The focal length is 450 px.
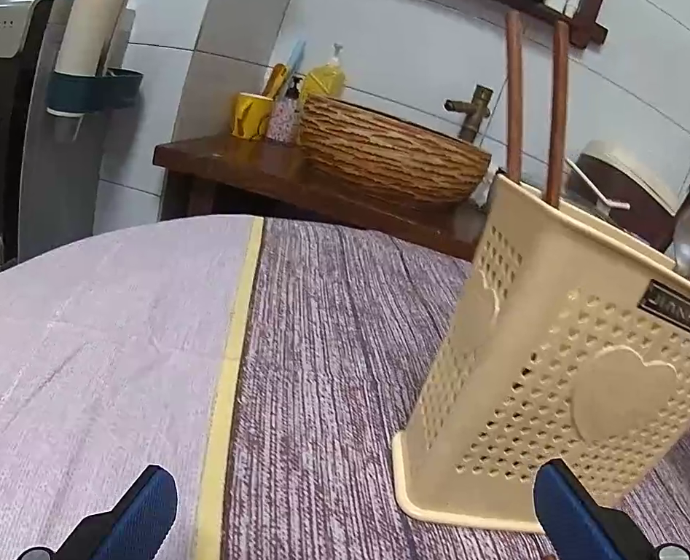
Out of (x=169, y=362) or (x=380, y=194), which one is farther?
(x=380, y=194)

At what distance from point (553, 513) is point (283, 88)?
3.721 feet

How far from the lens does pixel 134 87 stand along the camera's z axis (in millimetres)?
692

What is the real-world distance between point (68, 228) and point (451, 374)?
2.865 feet

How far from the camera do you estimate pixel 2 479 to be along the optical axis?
5.28 inches

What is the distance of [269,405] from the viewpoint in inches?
9.30

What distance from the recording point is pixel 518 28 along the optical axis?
0.168m

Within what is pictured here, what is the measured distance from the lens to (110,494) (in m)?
0.152

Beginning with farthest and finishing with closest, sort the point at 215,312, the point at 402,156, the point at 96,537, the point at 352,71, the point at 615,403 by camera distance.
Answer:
the point at 352,71
the point at 402,156
the point at 215,312
the point at 615,403
the point at 96,537

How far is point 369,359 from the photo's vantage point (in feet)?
1.004

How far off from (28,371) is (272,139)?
909 millimetres

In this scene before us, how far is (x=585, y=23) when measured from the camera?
86.1cm

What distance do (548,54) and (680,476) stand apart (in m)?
1.041

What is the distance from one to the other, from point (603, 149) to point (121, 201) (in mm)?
1054

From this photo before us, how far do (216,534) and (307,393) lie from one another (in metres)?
0.111

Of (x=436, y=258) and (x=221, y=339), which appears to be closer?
(x=221, y=339)

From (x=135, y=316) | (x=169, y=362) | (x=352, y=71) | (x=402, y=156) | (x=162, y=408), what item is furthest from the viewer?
(x=352, y=71)

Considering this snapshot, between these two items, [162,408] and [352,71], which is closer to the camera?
[162,408]

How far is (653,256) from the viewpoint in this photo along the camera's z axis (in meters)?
0.199

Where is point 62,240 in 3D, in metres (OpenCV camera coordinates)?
(-0.574, -0.097, 0.780)

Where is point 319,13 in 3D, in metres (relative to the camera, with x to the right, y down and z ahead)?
(-0.069, -0.701, 1.019)

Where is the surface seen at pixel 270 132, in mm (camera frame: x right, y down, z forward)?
(-175, -353, 1013)

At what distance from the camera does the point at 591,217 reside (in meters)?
0.194
